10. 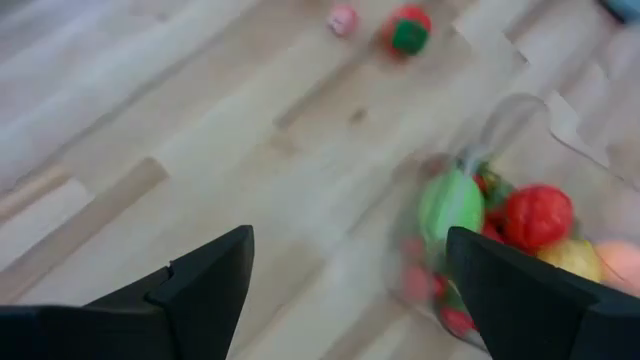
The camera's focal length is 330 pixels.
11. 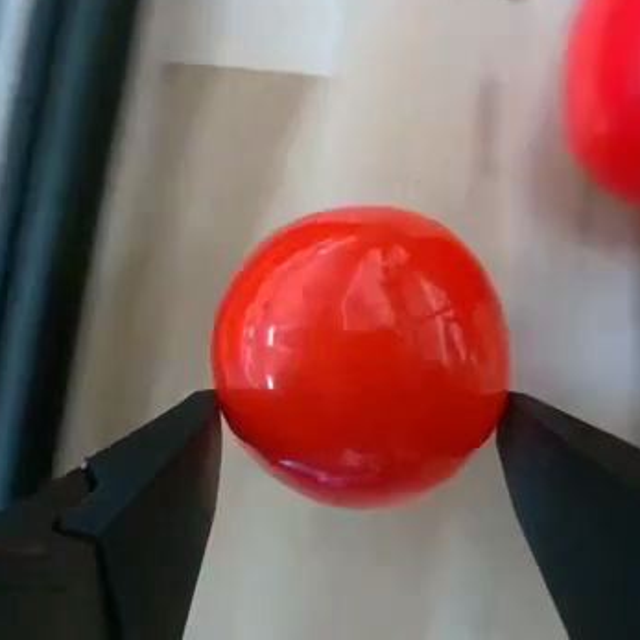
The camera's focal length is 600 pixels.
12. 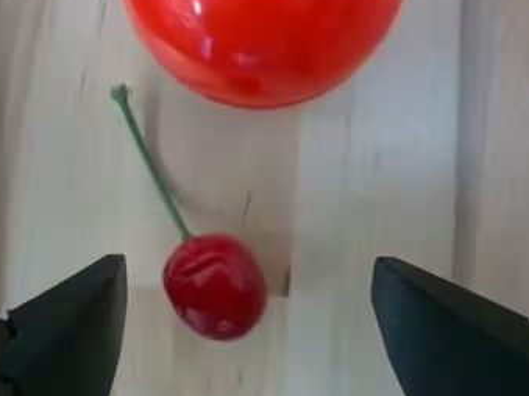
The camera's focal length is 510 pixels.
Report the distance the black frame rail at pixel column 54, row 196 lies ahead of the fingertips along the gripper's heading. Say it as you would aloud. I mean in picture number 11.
Two inches
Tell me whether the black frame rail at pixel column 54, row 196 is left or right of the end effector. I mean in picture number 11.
Left
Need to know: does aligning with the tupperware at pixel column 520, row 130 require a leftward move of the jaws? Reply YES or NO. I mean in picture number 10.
NO
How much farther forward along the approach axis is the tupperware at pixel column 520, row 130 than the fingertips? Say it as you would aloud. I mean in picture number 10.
Ten inches
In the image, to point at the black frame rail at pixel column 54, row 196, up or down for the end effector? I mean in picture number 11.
Up
